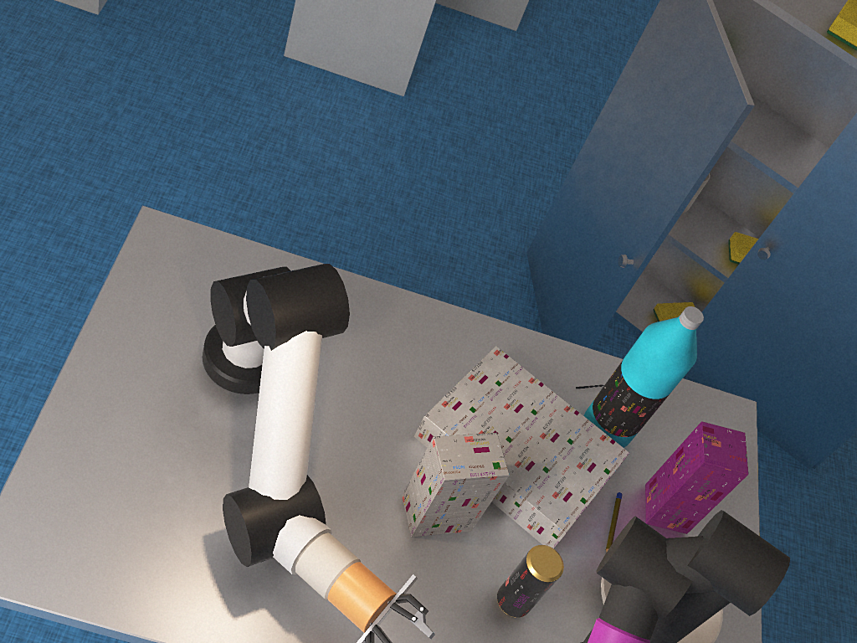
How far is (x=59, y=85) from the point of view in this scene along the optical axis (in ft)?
9.16

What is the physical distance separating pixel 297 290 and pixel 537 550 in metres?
0.47

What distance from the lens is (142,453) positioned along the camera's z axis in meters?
1.54

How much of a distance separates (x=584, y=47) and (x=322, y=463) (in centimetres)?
229.3

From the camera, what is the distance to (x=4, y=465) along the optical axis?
2.15m

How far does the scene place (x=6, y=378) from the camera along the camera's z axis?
2265 millimetres

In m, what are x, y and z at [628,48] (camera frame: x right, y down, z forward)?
(0.655, -0.894, 3.570)

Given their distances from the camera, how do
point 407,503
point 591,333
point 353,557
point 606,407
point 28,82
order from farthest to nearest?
point 28,82
point 591,333
point 606,407
point 407,503
point 353,557

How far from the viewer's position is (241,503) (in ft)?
4.51

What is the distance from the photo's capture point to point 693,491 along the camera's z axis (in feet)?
5.27

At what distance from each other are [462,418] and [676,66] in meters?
0.94

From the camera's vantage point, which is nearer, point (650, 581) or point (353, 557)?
point (650, 581)

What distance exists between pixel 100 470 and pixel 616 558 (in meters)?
0.74

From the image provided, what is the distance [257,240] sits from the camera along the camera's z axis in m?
2.67

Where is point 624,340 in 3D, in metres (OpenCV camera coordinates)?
(0.505, 0.048, 2.799)

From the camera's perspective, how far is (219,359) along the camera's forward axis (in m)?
1.62

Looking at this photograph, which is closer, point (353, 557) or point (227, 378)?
point (353, 557)
